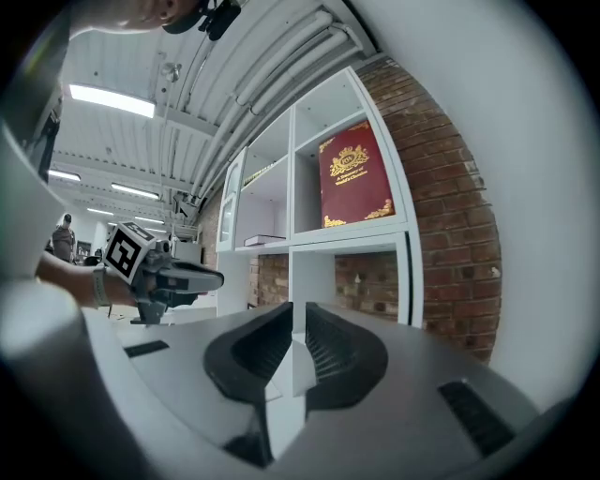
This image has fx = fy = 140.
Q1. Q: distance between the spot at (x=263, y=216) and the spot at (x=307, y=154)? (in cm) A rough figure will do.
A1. 47 cm

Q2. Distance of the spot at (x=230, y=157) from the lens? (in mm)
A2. 1632 mm

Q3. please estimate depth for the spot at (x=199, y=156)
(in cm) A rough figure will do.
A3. 197 cm

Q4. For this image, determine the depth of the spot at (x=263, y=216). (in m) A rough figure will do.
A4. 0.82 m

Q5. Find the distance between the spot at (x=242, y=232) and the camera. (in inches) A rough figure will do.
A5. 28 in

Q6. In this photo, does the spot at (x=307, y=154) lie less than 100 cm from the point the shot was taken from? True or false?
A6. True

